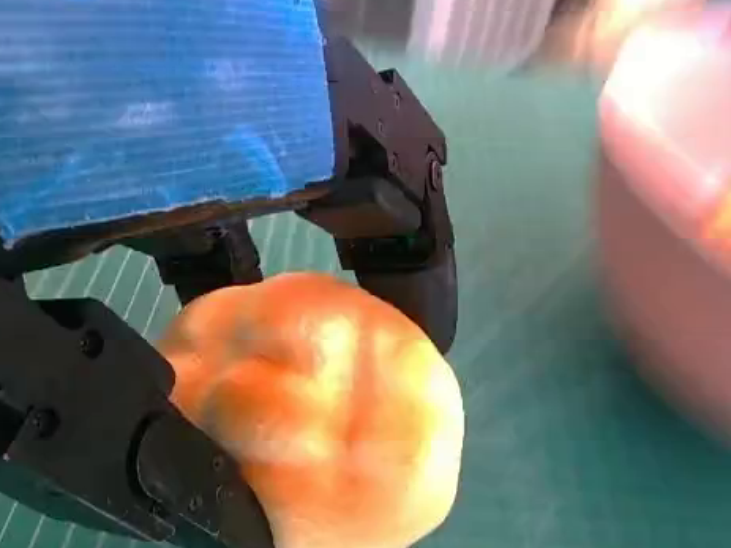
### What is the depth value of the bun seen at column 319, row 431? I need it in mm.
105 mm

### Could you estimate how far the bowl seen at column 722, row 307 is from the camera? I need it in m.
0.165 m

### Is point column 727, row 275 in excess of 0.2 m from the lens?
No

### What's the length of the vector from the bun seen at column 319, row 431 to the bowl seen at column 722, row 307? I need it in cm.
11.9 cm

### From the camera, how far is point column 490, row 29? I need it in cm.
150.3 cm

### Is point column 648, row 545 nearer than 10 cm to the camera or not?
No

